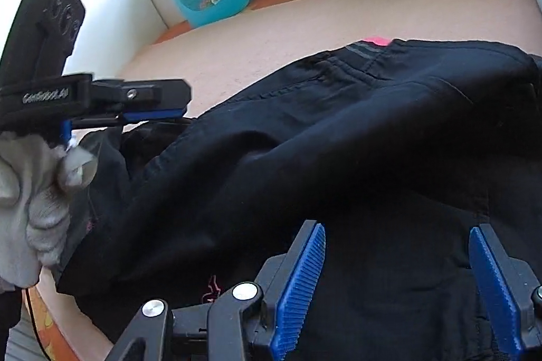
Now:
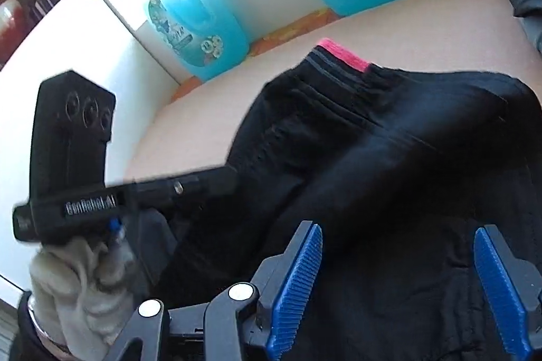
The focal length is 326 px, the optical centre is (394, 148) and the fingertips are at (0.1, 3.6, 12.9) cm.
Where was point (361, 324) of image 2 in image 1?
[342, 319]
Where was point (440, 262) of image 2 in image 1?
[443, 259]
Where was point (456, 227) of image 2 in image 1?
[465, 221]
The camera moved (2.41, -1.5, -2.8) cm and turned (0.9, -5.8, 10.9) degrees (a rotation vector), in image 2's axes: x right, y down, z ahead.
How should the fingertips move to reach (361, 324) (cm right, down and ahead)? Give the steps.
In image 1: (342, 319)
Lens distortion: noticeable, but triangulation still works here
With the camera's turn undone = (342, 319) rotated by (-0.9, 5.8, -10.9) degrees = (409, 328)
Shift in x = 409 - 361 = 48 px
Pixels from centre = 409 - 394 = 15 px
Depth = (focal length * move right - pixels from centre * move ahead) / shift = (326 * 2.41 - 15 * (-2.8)) / 48 = (785.66 - (-42)) / 48 = 827.66 / 48 = 17.2 cm
Right of the camera ≈ -2.0 cm
Down from the camera ≈ 10.5 cm
Offset = (right, down, depth) - fingertips = (-2.0, 10.5, 17.2) - (0.1, 3.6, 12.9) = (-2.1, 6.9, 4.3) cm
Between the fingers? no
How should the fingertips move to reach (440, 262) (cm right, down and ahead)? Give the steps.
In image 1: (443, 259)
Lens distortion: small
With the camera's turn undone = (443, 259) rotated by (-0.9, 5.8, -10.9) degrees = (499, 253)
Shift in x = 499 - 440 = 59 px
Pixels from centre = 499 - 394 = 105 px
Depth = (focal length * move right - pixels from centre * move ahead) / shift = (326 * 2.41 - 105 * (-2.8)) / 59 = (785.66 - (-294)) / 59 = 1079.66 / 59 = 18.3 cm
Right of the camera ≈ 2.7 cm
Down from the camera ≈ 6.8 cm
Offset = (right, down, depth) - fingertips = (2.7, 6.8, 18.3) - (0.1, 3.6, 12.9) = (2.6, 3.2, 5.4) cm
Between the fingers? no
